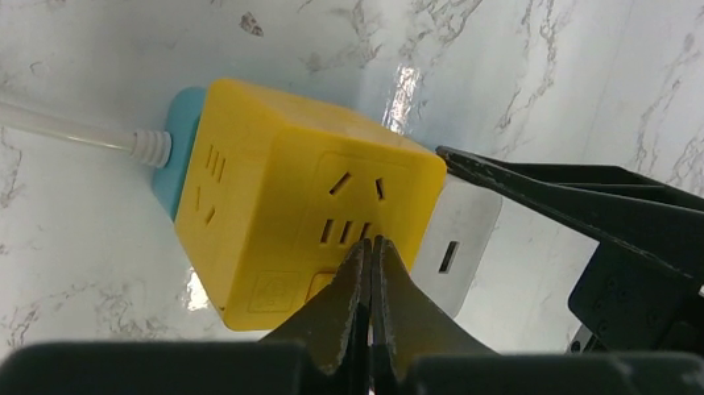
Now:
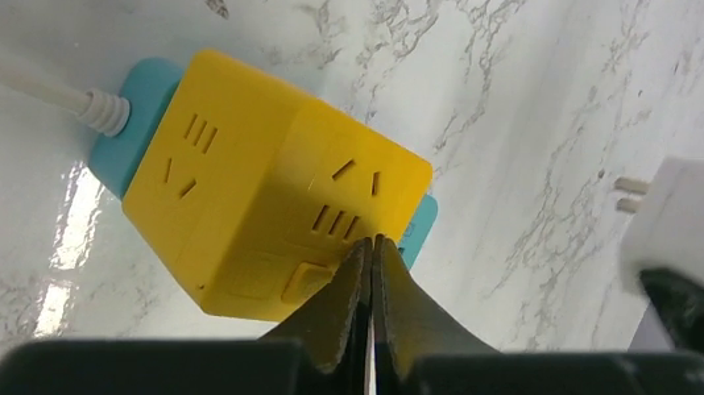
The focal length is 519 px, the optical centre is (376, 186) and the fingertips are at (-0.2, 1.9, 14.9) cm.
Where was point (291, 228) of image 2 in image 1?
[298, 245]
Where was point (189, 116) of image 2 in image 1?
[208, 147]
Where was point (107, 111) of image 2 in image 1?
[151, 146]
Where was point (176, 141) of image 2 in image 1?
[201, 170]
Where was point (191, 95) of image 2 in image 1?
[208, 126]
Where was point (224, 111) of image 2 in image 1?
[229, 141]
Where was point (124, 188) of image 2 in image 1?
[177, 214]
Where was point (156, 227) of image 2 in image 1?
[197, 249]
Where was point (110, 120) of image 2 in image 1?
[155, 154]
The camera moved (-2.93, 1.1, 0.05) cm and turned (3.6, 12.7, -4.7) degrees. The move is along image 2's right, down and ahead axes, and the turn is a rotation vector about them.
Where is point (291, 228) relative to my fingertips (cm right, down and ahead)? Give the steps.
Same point in image 1: (298, 245)
Lens distortion: small
Corrected for the turn = (298, 245) rotated by (-3.6, -12.7, 4.7) degrees = (166, 271)
Disparity in x = 166 - 291 = -125 px
Pixels from centre = 166 - 376 = -210 px
Depth = (focal length * move right - pixels from centre * move ahead) / disparity = (519 * (-2.93) - (-210) * 0.05) / (-125) = (-1520.67 - (-10.5)) / (-125) = -1510.17 / (-125) = 12.1 cm
Right of the camera = (x - centre x) * depth / focal length = (291 - 376) * 12.1 / 519 = -2.0 cm
Down from the camera = (y - centre y) * depth / focal length = (228 - 186) * 12.1 / 519 = 1.0 cm
From the fingertips = (right, down, depth) - fingertips = (-2.0, 1.0, 12.1) - (-0.2, 1.9, 14.9) = (-1.8, -0.9, -2.8) cm
Is that point where the fingertips would close? no
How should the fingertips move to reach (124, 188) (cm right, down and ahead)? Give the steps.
Same point in image 1: (177, 214)
Lens distortion: small
Corrected for the turn = (177, 214) rotated by (-3.6, -12.7, 4.7) degrees = (25, 229)
Disparity in x = 25 - 124 = -99 px
Pixels from centre = 25 - 376 = -351 px
Depth = (focal length * move right - pixels from centre * move ahead) / disparity = (519 * (-2.93) - (-351) * 0.05) / (-99) = (-1520.67 - (-17.55)) / (-99) = -1503.12 / (-99) = 15.2 cm
Right of the camera = (x - centre x) * depth / focal length = (124 - 376) * 15.2 / 519 = -7.4 cm
Down from the camera = (y - centre y) * depth / focal length = (188 - 186) * 15.2 / 519 = 0.1 cm
From the fingertips = (right, down, depth) - fingertips = (-7.4, 0.1, 15.2) - (-0.2, 1.9, 14.9) = (-7.2, -1.8, 0.3) cm
Is that point where the fingertips would close? no
